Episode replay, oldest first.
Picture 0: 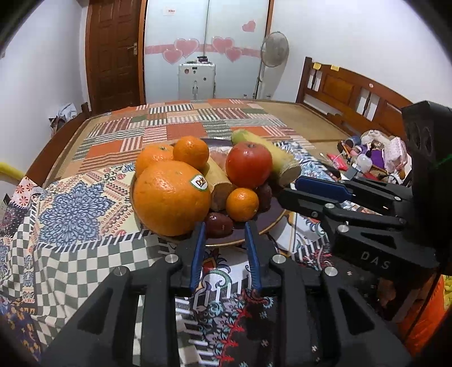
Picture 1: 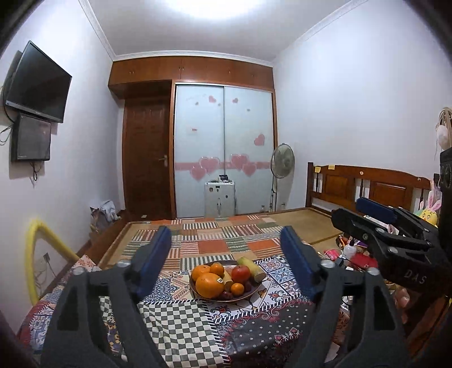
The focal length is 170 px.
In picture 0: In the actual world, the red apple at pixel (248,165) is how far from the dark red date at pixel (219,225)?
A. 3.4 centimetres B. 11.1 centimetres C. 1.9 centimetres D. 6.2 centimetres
D
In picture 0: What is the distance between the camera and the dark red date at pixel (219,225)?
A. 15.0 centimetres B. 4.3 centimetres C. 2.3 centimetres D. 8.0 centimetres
A
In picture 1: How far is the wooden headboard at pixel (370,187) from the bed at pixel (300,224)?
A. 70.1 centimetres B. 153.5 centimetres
A
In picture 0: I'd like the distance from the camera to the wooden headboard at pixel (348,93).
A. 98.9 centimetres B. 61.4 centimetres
A
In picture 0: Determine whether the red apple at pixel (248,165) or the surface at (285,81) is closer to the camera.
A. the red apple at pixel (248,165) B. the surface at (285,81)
A
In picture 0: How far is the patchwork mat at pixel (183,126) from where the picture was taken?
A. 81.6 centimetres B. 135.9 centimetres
A
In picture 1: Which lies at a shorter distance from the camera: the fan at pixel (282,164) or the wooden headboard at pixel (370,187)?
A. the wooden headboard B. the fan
A
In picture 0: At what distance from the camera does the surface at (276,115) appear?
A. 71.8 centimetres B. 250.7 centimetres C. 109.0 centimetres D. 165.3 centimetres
C
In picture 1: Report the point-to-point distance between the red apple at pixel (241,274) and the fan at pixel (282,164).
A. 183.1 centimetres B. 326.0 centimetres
A
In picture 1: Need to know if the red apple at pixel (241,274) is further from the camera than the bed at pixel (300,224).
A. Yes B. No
B
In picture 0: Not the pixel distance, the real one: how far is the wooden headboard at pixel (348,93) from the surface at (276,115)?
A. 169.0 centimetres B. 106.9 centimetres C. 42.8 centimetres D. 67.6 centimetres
D
